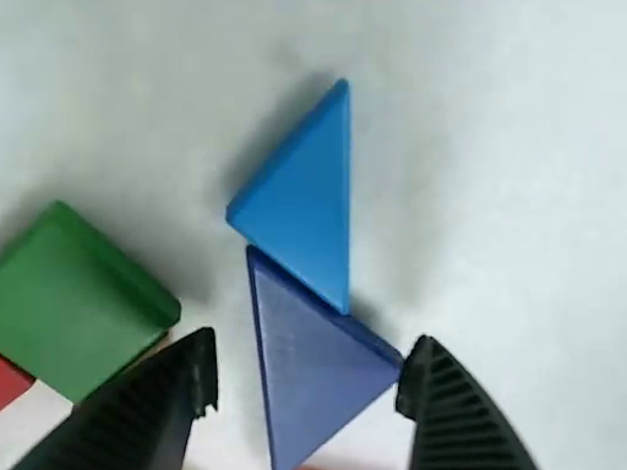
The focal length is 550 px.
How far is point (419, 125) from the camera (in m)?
0.114
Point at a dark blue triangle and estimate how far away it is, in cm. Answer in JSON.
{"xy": [317, 369], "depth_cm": 13.2}
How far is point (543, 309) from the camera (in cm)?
13.8
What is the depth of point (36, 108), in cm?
10.7
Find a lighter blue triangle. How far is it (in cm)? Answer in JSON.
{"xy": [305, 201], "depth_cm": 11.3}
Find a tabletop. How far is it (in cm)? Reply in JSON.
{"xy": [30, 93], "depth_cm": 10.5}
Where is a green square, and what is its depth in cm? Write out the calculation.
Location: (64, 300)
Opposite edges: (21, 366), (119, 249)
Apparent span = √((119 − 21)² + (366 − 249)²) = 153 px
Real span ≈ 3.5 cm
Distance from the camera = focal length × real span / apparent span = 550 × 3.5 / 153 = 12.6 cm
